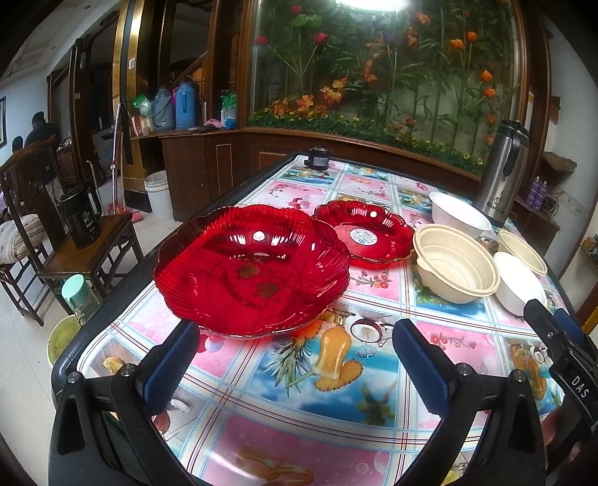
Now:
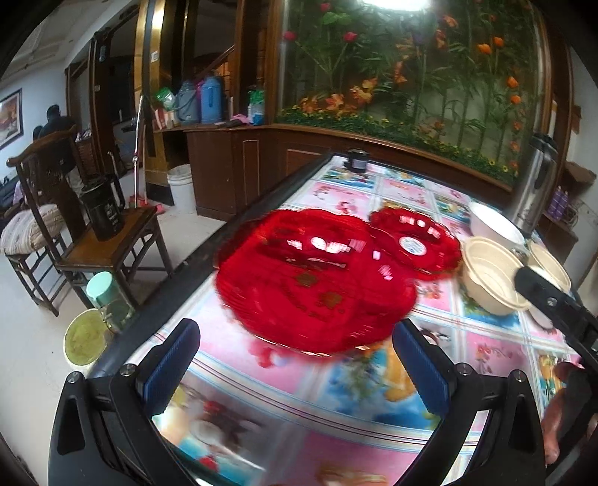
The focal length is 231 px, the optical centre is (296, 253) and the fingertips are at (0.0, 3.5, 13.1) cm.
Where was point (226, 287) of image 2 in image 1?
[170, 280]
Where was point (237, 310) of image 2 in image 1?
[178, 301]
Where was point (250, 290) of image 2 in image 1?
[192, 283]
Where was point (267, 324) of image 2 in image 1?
[205, 313]
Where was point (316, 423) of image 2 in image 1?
[241, 407]
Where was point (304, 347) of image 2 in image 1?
[237, 334]
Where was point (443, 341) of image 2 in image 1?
[388, 331]
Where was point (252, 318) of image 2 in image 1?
[191, 307]
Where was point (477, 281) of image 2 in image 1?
[427, 268]
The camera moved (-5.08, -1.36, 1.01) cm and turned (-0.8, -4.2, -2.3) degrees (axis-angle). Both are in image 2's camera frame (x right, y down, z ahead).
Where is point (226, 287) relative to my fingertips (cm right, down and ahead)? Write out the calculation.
Same point in image 1: (170, 280)
Lens distortion: too large to triangulate
Estimated depth ≈ 21.5 cm
Right of the camera ≈ -6.8 cm
Down from the camera ≈ 3.3 cm
Offset = (right, down, depth) - fingertips = (-6.8, 3.3, 21.5) - (0.0, 3.5, 13.1) = (-6.8, -0.2, 8.4) cm
Would closing now pinch that exact spot? no
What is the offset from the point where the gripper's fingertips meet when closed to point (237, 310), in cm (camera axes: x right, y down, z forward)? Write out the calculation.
Same point in image 1: (178, 301)
Lens distortion: too large to triangulate
Estimated depth ≈ 20.0 cm
Right of the camera ≈ -5.4 cm
Down from the camera ≈ 5.2 cm
Offset = (right, down, depth) - fingertips = (-5.4, 5.2, 20.0) - (0.0, 3.5, 13.1) = (-5.4, 1.7, 6.9) cm
Would closing now pinch that exact spot? no
